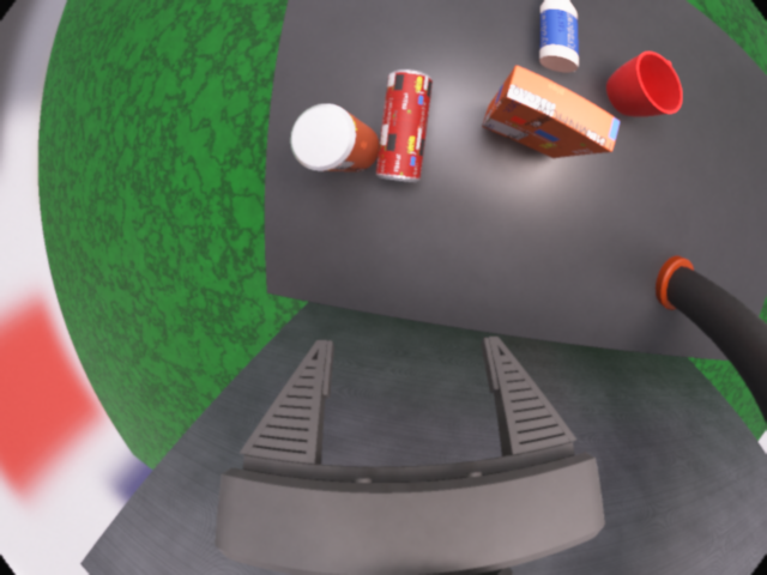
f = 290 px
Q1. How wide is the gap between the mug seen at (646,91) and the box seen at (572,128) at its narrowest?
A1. 103 mm.

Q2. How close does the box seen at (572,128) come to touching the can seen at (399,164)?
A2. 67 mm.

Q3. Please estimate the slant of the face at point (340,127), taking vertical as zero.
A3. 89°.

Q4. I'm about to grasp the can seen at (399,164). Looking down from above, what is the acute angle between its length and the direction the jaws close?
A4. 83°.

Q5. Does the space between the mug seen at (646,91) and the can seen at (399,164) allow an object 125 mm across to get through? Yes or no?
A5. Yes.

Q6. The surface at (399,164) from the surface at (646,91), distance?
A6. 382 mm.

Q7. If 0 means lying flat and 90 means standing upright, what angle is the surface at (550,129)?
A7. 90°.

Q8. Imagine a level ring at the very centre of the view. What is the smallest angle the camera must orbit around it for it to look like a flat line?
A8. 66°.

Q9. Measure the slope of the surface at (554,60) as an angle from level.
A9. 88°.

